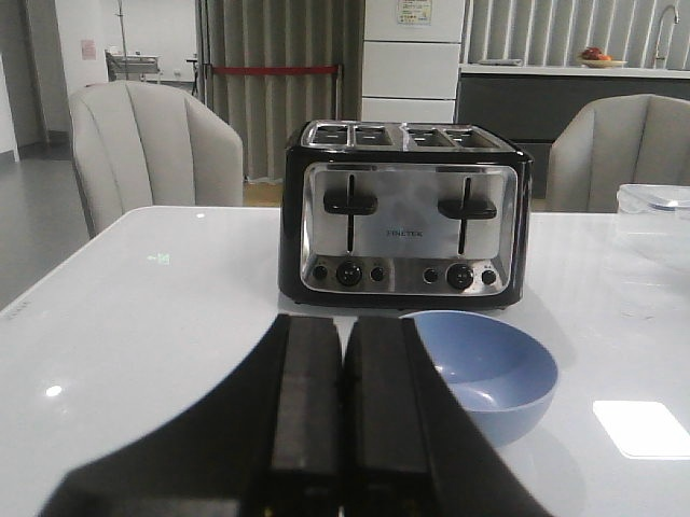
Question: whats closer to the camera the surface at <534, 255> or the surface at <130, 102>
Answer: surface at <534, 255>

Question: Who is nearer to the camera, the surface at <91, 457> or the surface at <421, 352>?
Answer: surface at <421, 352>

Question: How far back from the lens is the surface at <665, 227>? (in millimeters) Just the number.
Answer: 737

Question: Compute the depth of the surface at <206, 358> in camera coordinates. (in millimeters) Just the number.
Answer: 482

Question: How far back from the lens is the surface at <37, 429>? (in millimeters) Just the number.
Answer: 388

